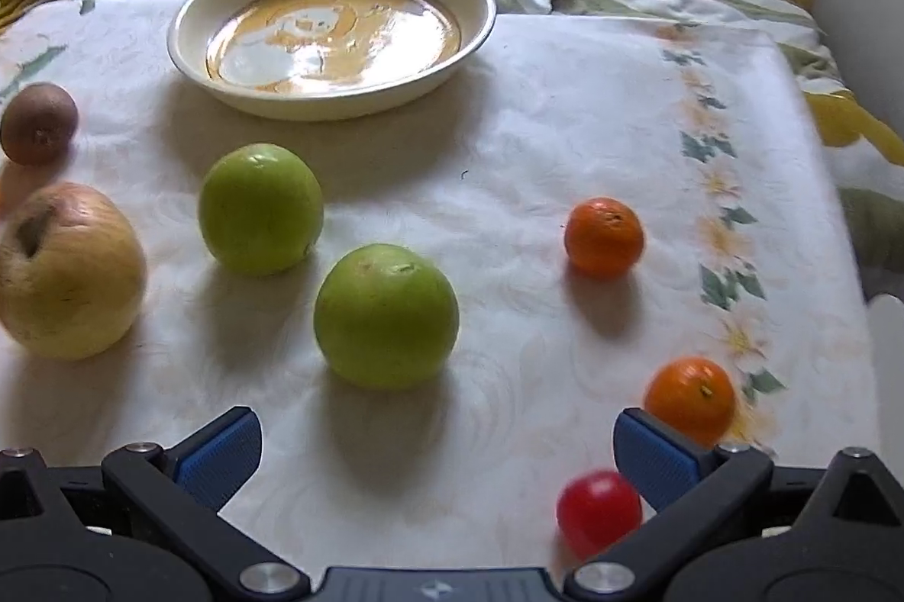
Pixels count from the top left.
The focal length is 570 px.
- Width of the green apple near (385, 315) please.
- 5.1 cm.
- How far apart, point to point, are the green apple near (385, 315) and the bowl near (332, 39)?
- 22.0 cm.
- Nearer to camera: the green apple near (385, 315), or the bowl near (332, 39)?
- The green apple.
